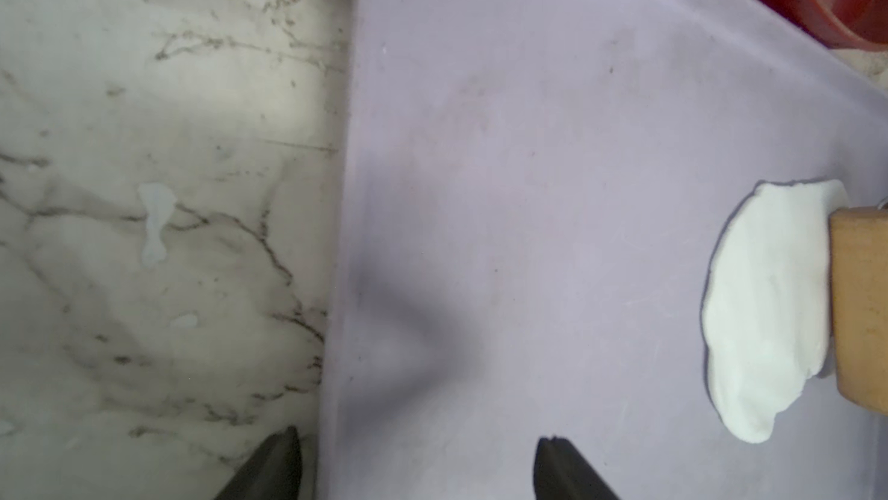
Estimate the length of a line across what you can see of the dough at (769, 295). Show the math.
True span ≈ 11.6 cm
Endpoints: (749, 442), (785, 185)
Span in pixels = √((785 − 749)² + (442 − 185)²) = 260 px
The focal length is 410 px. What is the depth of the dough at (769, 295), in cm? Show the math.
Distance from the camera = focal length × true span / span in pixels = 410 × 11.6 / 260 = 18.3 cm
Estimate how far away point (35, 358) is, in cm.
7.7
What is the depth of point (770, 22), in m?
0.168
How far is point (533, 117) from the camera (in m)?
0.125
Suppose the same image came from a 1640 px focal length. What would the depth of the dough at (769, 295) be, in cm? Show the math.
Distance from the camera = focal length × true span / span in pixels = 1640 × 11.6 / 260 = 73.2 cm
